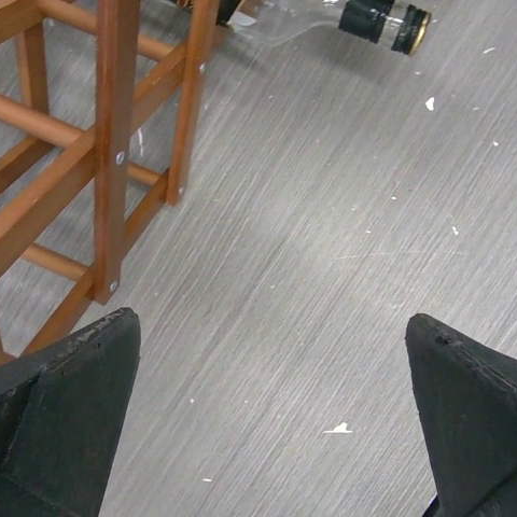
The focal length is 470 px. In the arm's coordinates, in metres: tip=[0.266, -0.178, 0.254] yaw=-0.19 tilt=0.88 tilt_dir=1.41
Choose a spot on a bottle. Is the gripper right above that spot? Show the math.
Bottle: at (388, 22)
Where the gripper would land: (283, 286)
Error right in the image ~ 0.068 m
Error up in the image ~ 0.172 m
Image right, in the arm's axes = (cos(yaw), sin(yaw)) = (cos(-0.19), sin(-0.19)) = (0.982, -0.189)
Image up, in the arm's axes = (-sin(yaw), cos(yaw)) = (0.189, 0.982)
Move = error right * image right + error up * image up = 0.068 * (0.982, -0.189) + 0.172 * (0.189, 0.982) = (0.099, 0.156) m
New position = tip + move = (0.266, -0.178) + (0.099, 0.156) = (0.365, -0.022) m
Length of the move = sqrt(0.099**2 + 0.156**2) = 0.185 m
Lined up (within 0.02 m)? 0.185 >= 0.02, so no
